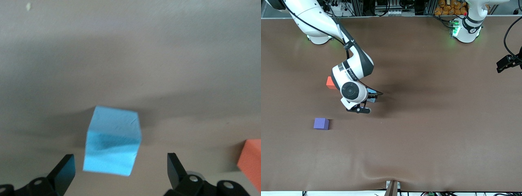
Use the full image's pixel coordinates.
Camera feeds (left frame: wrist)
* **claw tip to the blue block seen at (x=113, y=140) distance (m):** 0.018
